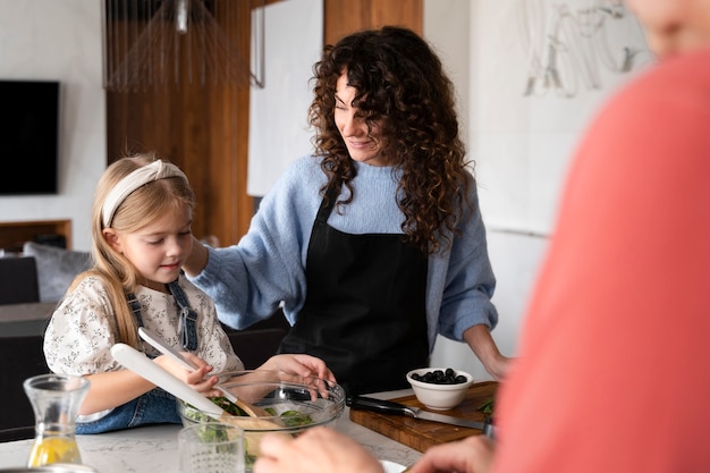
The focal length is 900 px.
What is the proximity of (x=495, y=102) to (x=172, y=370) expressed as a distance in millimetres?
2959

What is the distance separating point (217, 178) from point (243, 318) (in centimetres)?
543

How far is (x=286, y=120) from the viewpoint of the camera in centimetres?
601

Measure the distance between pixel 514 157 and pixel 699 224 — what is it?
356 centimetres

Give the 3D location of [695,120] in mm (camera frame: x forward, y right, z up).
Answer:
(423, 160, 54)

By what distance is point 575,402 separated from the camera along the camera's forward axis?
0.45 m

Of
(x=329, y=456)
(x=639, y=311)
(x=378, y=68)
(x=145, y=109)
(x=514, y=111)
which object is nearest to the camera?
(x=639, y=311)

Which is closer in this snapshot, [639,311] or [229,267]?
[639,311]

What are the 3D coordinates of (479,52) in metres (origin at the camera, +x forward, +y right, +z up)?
(4.17, 0.57, 0.85)

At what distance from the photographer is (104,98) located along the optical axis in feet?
22.6

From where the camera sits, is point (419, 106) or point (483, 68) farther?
point (483, 68)

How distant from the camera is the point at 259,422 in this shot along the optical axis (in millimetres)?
1249

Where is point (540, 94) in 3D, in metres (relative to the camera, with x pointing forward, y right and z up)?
(3.77, 0.77, 0.59)

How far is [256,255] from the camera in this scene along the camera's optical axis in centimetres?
200

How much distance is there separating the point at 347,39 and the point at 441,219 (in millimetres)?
441

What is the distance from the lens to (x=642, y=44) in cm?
331

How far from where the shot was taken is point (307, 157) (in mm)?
2055

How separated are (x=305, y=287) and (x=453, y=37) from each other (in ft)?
8.25

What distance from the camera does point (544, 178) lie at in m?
3.76

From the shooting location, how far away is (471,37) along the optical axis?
4.22 metres

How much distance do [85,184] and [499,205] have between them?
3.96 meters

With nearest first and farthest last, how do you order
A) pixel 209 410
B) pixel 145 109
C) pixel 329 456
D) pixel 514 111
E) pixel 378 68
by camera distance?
pixel 329 456, pixel 209 410, pixel 378 68, pixel 514 111, pixel 145 109
